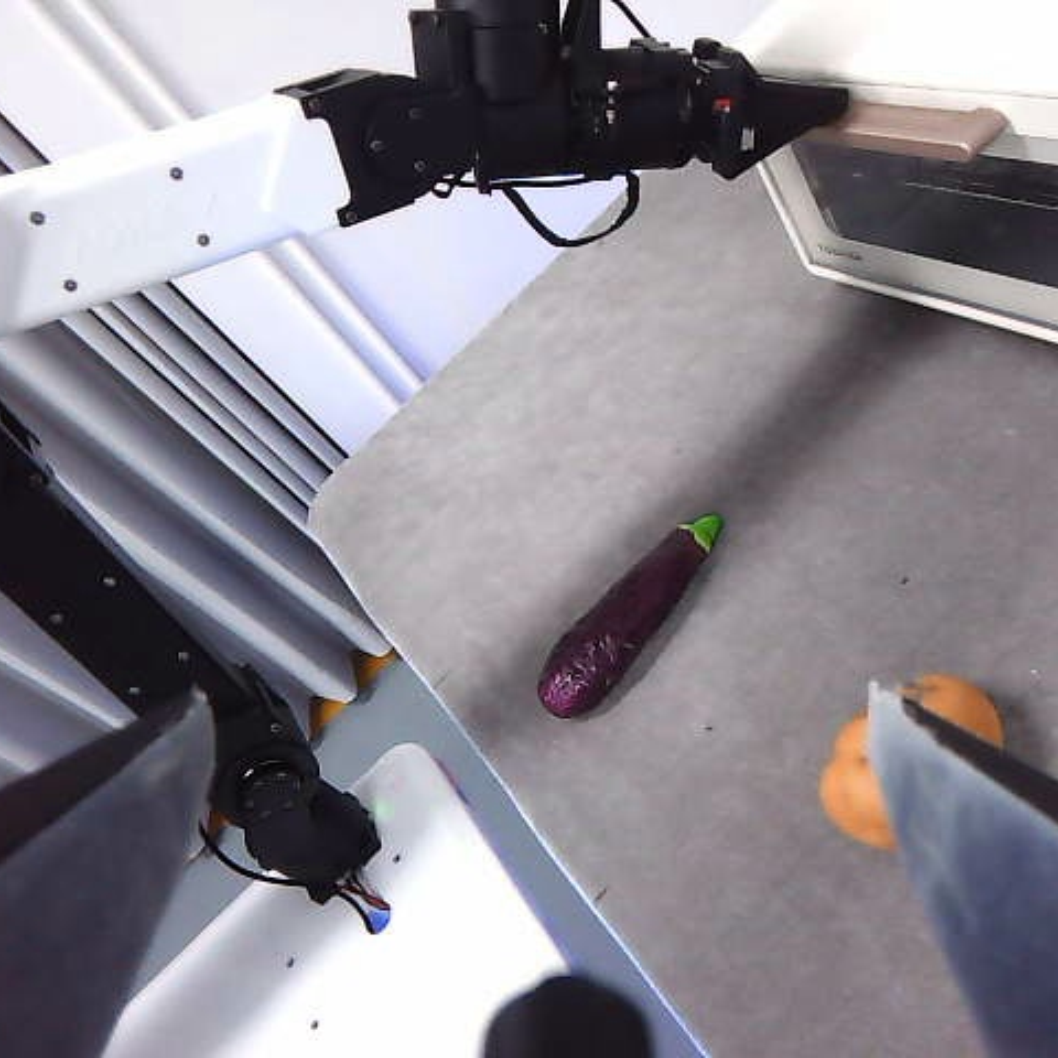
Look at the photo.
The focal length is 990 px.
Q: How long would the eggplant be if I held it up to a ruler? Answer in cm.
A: Around 16.7cm
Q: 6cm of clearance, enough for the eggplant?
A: Yes
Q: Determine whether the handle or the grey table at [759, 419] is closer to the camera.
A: The handle
